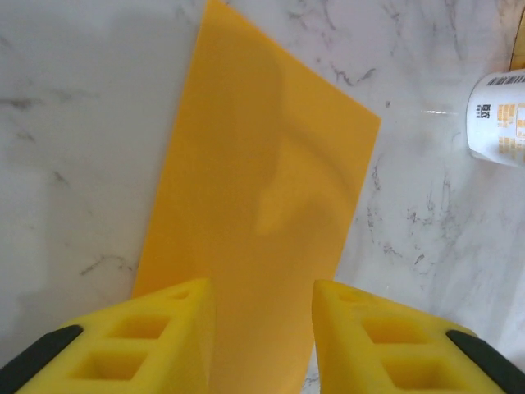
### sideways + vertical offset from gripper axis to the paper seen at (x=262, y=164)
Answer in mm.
Left 1 mm, up 29 mm.

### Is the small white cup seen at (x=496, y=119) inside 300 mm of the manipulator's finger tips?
Yep.

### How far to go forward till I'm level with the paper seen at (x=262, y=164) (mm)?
30 mm.

